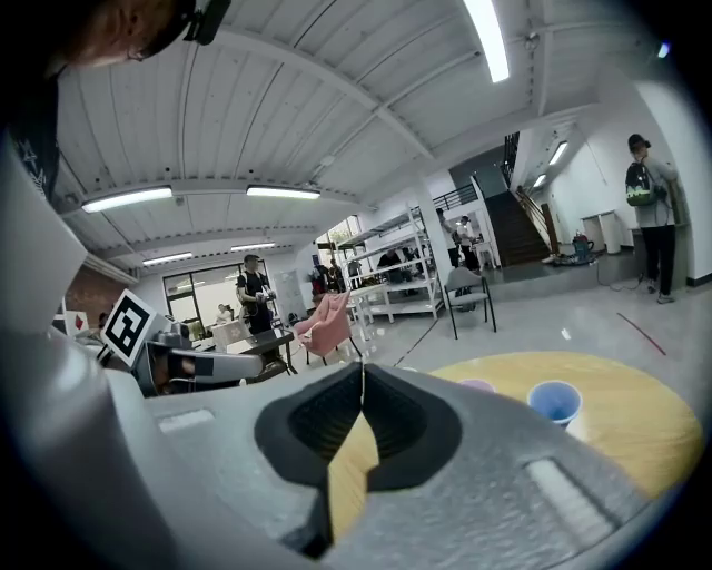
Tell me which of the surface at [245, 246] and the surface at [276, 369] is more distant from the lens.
the surface at [245, 246]
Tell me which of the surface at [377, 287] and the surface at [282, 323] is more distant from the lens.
the surface at [282, 323]
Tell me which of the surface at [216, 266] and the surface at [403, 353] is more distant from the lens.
the surface at [216, 266]
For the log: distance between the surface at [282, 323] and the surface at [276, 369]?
4.51 meters
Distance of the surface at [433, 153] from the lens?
2.58 meters
